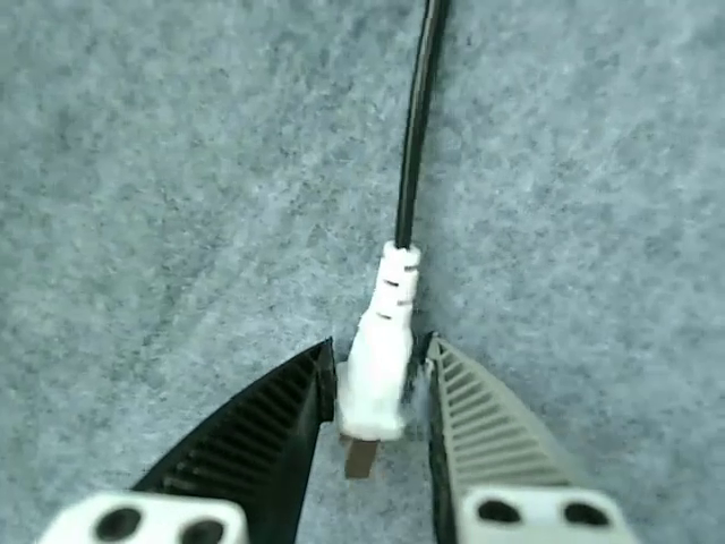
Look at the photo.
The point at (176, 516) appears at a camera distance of 7.1 cm.
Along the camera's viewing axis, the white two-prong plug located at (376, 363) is 11.2 cm out.
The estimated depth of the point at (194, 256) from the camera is 11.6 cm.
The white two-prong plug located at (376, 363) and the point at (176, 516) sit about 5.2 cm from each other.
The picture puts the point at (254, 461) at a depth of 8.8 cm.
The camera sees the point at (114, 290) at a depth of 12.0 cm.
